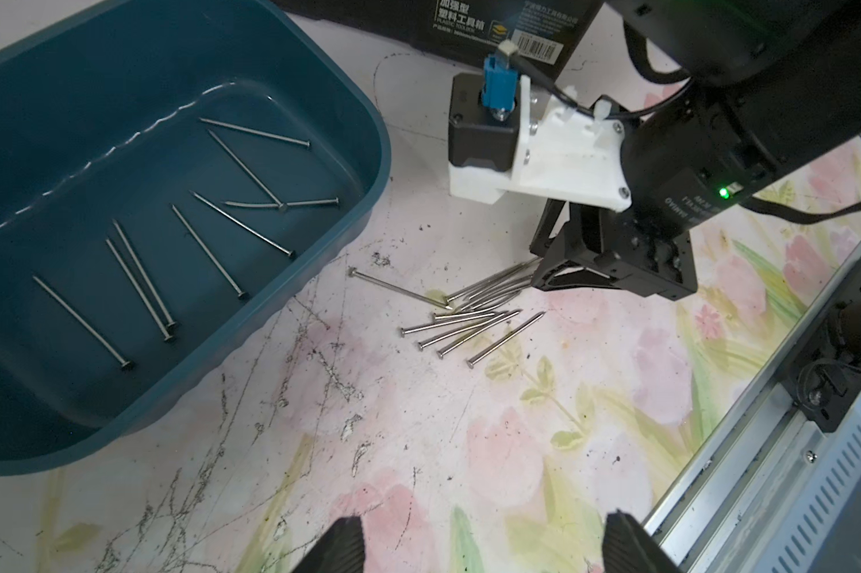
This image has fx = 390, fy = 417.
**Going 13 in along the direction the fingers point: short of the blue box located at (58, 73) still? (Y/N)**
N

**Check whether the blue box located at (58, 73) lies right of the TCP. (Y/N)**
N

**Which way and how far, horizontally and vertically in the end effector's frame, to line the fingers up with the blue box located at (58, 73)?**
8.7 in left, 4.1 in up

